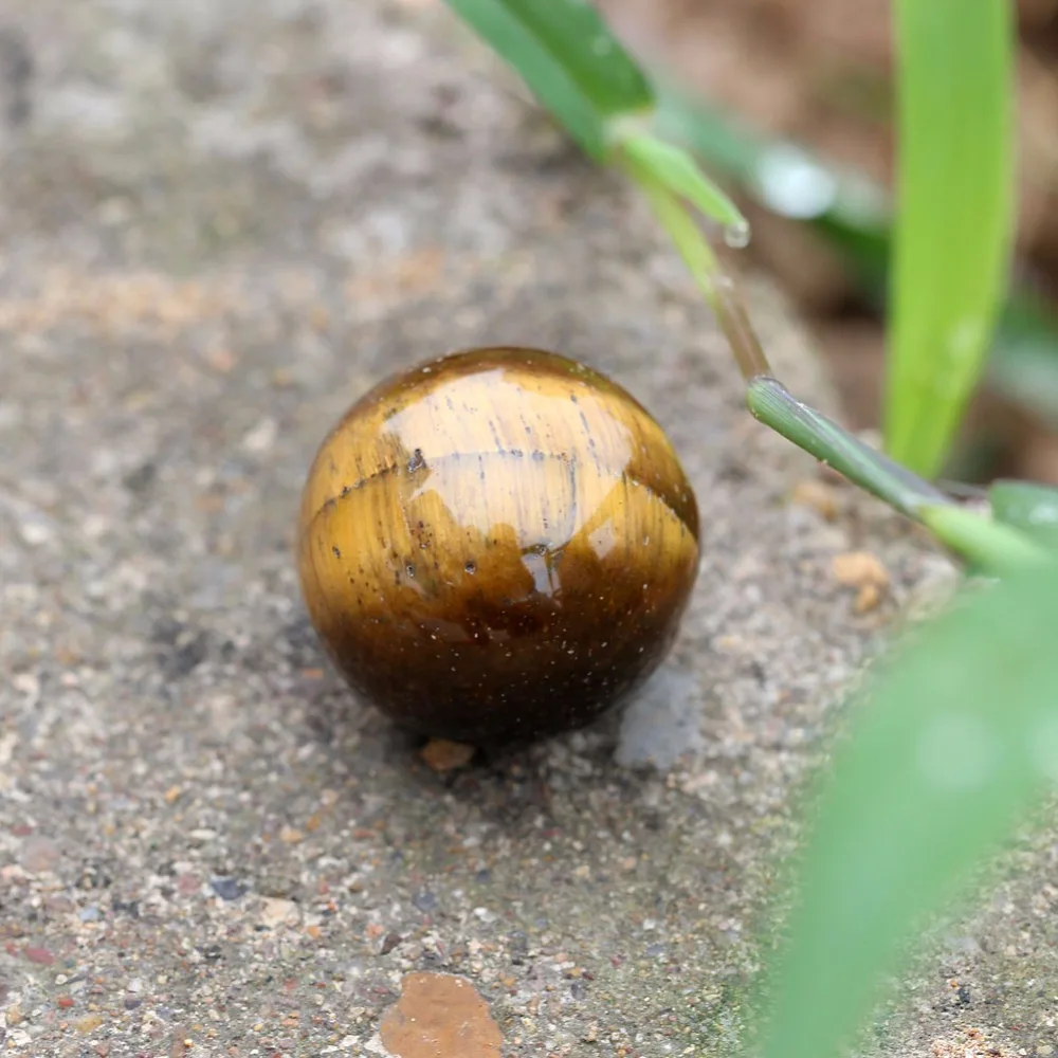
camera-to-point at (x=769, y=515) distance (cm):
12.7
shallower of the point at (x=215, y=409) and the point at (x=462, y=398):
point at (x=462, y=398)
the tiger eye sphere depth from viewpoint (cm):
9.8
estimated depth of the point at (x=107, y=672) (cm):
11.8
